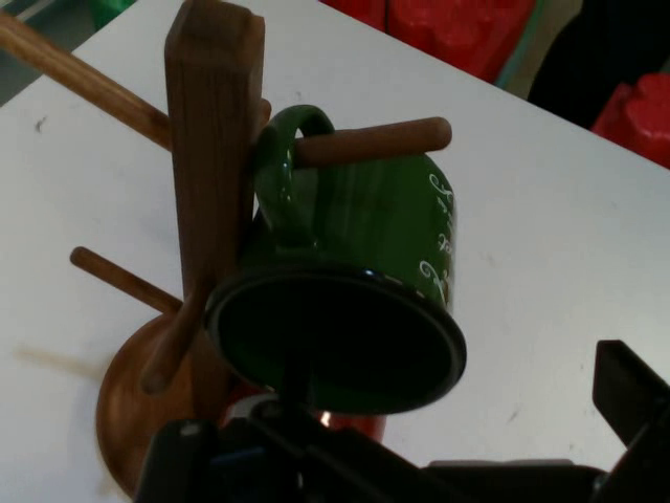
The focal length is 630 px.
Operator: What's the distance from my viewpoint to pixel (144, 311)?
a: 57 inches b: 32 inches c: 18 inches d: 99 inches
Robot: c
Operator: Has the wooden mug tree seen at (209, 188) got more than 20 inches of space between it and the camera?
a: Yes b: No
Robot: b
Operator: Work out how far pixel (584, 176) is from the wooden mug tree seen at (209, 188).
a: 39 inches b: 19 inches c: 78 inches
Robot: b
Operator: Tell me if pixel (445, 305) is nearer to the camera than 6 inches.
a: No b: Yes
Robot: a
